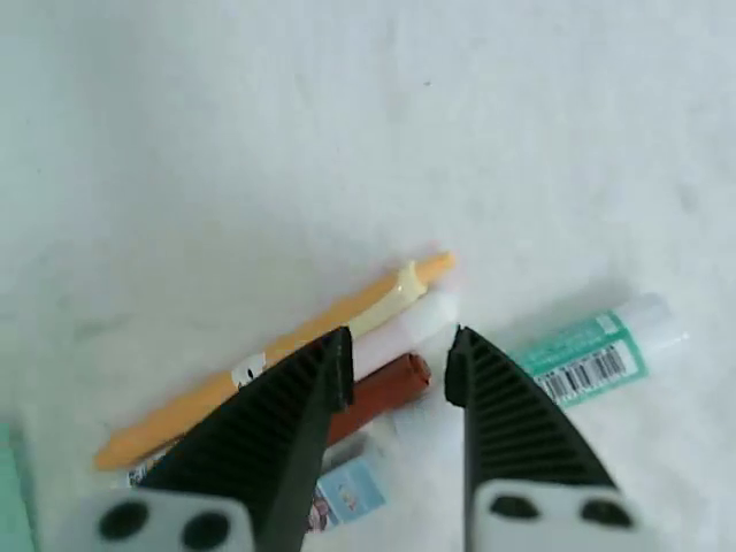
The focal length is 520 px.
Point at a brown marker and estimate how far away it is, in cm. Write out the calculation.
Position in the image: (386, 391)
Endpoints: (362, 379), (382, 413)
Size in the image = sqrt((382 - 362)^2 + (413 - 379)^2) = 39 px
True size ≈ 1.2 cm
Distance from the camera = focal length * true size / size in the image = 520 * 1.2 / 39 = 16.0 cm
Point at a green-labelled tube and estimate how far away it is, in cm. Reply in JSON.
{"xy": [587, 350], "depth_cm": 14.6}
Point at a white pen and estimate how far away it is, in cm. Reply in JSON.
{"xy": [404, 328], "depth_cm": 17.2}
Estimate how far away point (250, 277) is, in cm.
18.5
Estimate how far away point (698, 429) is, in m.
0.167
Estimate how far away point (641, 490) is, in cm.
16.8
